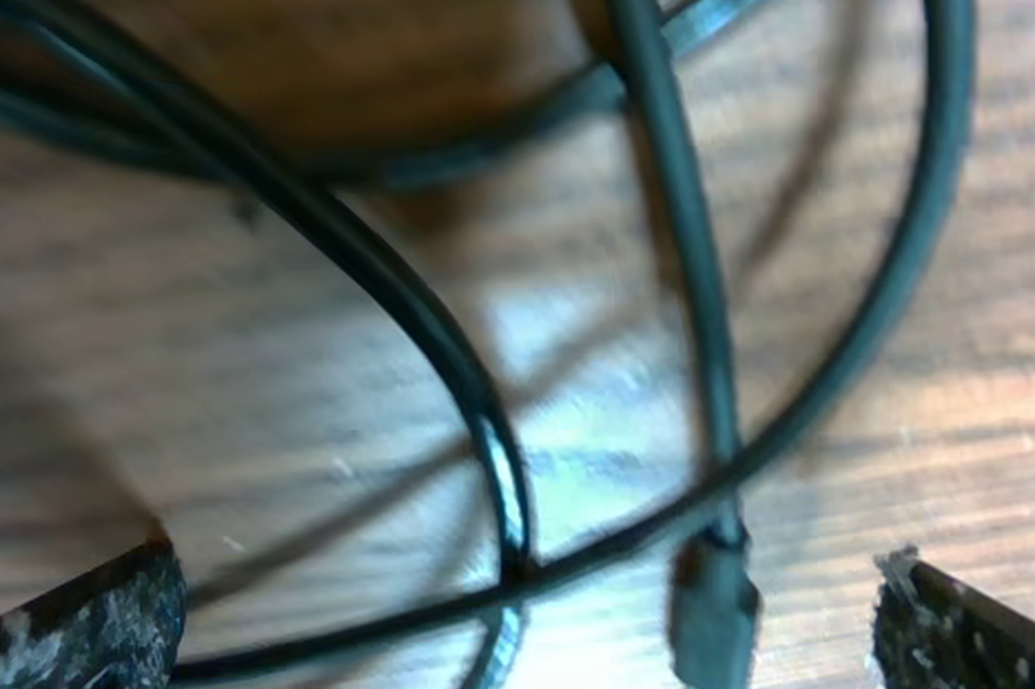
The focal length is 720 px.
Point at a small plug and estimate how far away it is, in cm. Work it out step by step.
Location: (714, 590)
Edges: (673, 618), (757, 624)
Apparent size = sqrt((757 - 673)**2 + (624 - 618)**2) = 84 px
Physical size ~ 1.3 cm
Distance = focal length * physical size / apparent size = 720 * 1.3 / 84 = 11.1 cm
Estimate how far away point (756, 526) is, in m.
0.109
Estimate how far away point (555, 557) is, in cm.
10.5
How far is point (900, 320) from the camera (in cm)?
9.2
